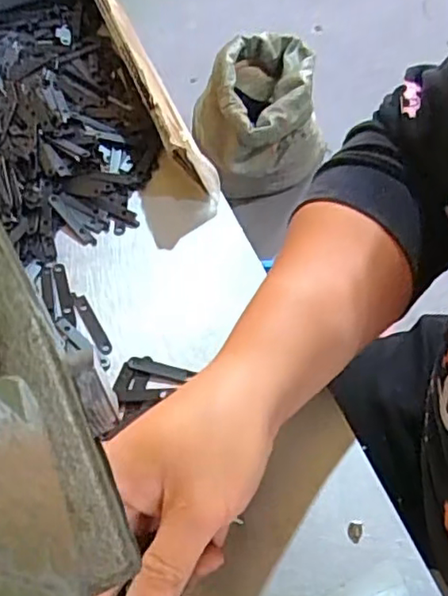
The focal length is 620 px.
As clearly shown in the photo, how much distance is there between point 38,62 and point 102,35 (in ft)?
0.209

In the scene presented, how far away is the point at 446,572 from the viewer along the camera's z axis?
17.91 inches

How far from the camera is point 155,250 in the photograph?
1.472ft

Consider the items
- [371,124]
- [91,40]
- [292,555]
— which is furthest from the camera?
[91,40]

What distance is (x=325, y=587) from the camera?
1.051 feet

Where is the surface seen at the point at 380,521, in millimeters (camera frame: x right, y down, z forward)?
(84, 121, 333)

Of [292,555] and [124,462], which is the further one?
[292,555]

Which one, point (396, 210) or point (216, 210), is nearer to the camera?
point (396, 210)

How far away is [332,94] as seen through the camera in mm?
1588

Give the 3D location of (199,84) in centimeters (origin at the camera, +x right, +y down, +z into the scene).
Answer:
(-7.0, -61.7, 180.8)

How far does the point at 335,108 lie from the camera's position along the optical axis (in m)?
1.568

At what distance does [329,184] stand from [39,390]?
24.0 centimetres

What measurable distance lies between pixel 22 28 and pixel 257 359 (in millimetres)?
469

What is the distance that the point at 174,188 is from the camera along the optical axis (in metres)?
0.476

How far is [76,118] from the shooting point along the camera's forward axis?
515 mm

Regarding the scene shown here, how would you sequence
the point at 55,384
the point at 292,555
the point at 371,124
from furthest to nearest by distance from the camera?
1. the point at 371,124
2. the point at 292,555
3. the point at 55,384

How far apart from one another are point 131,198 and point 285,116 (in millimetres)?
901

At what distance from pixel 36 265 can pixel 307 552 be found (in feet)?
0.875

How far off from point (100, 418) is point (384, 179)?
0.232m

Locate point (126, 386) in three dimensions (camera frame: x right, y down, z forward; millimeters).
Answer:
(-61, 55, 392)

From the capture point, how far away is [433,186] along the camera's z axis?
0.347 m

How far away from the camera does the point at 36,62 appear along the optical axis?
571 mm

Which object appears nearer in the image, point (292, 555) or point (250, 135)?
point (292, 555)
